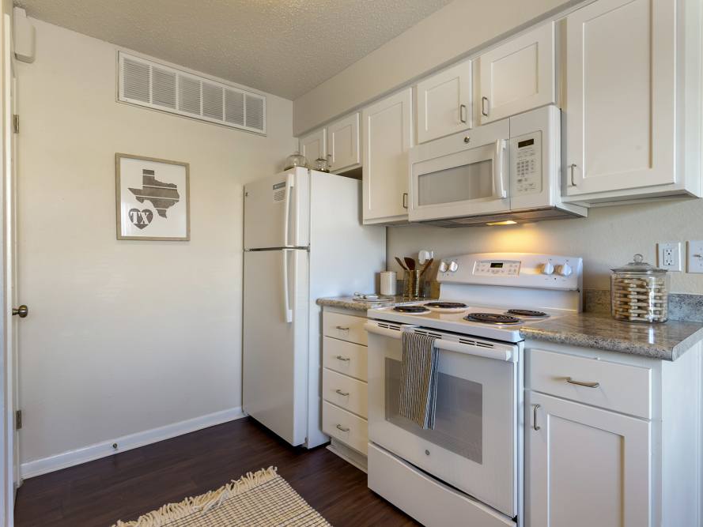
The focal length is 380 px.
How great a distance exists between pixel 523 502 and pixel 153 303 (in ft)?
7.61

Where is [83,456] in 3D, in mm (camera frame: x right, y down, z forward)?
(-1572, 1133, 2245)

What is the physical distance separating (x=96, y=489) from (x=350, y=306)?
162cm

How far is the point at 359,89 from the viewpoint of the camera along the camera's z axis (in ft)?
8.28

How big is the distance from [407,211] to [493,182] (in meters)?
0.61

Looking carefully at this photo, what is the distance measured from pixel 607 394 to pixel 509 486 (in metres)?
0.49

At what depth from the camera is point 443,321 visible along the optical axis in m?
1.54

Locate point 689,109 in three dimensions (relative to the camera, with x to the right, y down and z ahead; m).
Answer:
(1.20, -0.55, 1.32)

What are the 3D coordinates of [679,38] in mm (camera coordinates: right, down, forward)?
(1132, -777, 1279)

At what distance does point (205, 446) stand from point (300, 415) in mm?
673

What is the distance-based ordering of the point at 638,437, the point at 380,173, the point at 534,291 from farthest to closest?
the point at 380,173
the point at 534,291
the point at 638,437

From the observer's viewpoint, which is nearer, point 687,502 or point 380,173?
point 687,502

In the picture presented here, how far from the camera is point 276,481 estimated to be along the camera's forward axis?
6.61 feet

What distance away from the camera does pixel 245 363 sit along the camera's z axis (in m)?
2.81

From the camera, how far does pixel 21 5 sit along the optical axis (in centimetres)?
201

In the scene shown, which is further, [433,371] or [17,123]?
[17,123]

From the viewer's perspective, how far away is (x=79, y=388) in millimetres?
2251

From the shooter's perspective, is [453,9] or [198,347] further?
[198,347]

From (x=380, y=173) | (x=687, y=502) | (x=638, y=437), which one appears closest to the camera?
(x=638, y=437)

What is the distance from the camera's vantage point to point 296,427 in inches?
90.6

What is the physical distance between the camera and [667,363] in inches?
42.3

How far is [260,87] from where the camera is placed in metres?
2.91

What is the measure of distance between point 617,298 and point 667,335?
32 cm
